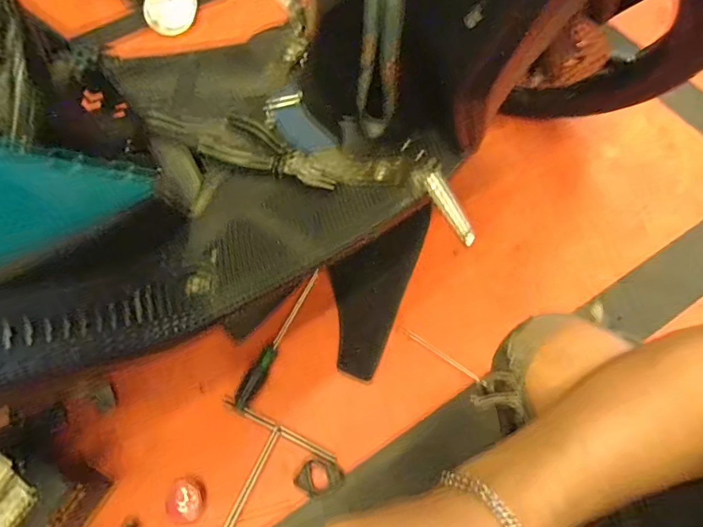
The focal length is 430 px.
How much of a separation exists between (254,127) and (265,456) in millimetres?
487

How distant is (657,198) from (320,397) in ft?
2.408

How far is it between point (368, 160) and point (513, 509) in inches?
17.45

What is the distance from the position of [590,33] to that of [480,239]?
36.0cm

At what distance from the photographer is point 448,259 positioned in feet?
2.596

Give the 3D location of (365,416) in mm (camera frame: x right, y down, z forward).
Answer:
(22, 247, 688)

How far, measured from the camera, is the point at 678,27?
602mm

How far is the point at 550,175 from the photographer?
0.840m

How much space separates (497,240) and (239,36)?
91.3 centimetres

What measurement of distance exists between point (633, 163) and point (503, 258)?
33.0 cm

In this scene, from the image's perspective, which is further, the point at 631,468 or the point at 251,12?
the point at 251,12

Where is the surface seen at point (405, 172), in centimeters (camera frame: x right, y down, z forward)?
(6.9, -11.7, 54.6)

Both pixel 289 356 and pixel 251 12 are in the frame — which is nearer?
pixel 289 356

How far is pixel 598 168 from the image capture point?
84.4cm

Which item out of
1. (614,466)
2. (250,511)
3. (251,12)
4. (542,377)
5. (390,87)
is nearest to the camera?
(614,466)

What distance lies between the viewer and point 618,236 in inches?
31.46

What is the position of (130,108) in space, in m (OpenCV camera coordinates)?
(-0.293, -0.205, 0.565)

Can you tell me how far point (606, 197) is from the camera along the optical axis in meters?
0.823

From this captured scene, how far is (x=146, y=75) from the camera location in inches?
23.78

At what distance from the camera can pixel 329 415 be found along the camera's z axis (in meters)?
0.683

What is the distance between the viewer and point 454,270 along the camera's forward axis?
79.3 centimetres

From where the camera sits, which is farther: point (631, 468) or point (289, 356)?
point (289, 356)

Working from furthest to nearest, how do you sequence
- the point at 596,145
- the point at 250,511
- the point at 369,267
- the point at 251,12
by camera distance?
the point at 251,12 → the point at 596,145 → the point at 369,267 → the point at 250,511
